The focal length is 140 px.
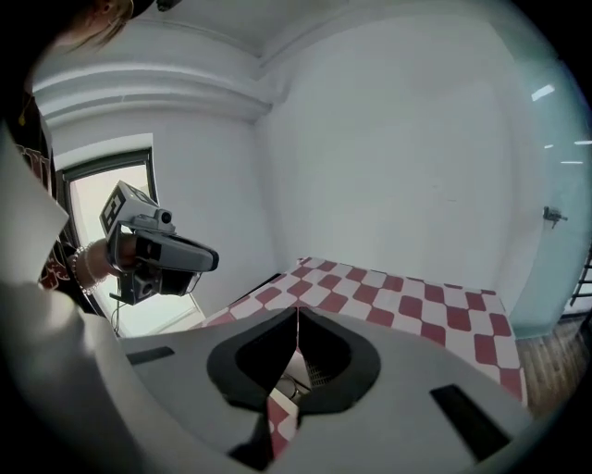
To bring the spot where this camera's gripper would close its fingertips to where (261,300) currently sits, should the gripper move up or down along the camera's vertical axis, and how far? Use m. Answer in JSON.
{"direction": "down", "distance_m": 0.164}

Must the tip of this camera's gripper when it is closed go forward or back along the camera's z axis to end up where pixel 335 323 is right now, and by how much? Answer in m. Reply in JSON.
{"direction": "back", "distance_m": 0.028}

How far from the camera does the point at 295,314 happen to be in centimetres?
10.3

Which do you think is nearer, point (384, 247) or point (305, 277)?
point (305, 277)

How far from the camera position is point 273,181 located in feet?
4.726

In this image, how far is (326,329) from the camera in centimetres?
7.3

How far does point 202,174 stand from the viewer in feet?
3.364

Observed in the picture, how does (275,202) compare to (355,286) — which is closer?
(355,286)

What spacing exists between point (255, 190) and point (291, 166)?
1.707 ft

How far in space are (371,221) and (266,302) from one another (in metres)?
0.923

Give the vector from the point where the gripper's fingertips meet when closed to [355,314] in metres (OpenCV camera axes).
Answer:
(0.164, 0.157, 0.227)

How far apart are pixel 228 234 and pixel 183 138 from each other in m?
0.968

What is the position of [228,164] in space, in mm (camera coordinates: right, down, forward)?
(-684, -713, 1210)

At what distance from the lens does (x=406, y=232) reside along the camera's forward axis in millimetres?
845

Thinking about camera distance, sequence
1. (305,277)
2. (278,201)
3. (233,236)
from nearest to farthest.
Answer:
(305,277)
(233,236)
(278,201)

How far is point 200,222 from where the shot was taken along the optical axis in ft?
3.470

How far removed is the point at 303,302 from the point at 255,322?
36.7 centimetres

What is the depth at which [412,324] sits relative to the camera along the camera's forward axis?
253 mm

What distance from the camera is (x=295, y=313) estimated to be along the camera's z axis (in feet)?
0.336

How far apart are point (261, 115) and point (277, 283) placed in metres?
1.687

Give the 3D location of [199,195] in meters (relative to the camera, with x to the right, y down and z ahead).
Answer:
(-0.839, -0.348, 1.031)

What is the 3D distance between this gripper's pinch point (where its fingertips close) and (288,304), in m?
0.347

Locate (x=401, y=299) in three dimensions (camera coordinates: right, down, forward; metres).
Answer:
(0.311, 0.188, 0.339)

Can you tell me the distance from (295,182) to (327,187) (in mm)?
337

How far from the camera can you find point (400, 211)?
835mm

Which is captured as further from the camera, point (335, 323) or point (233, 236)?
point (233, 236)

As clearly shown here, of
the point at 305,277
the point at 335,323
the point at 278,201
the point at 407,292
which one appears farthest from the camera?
the point at 278,201
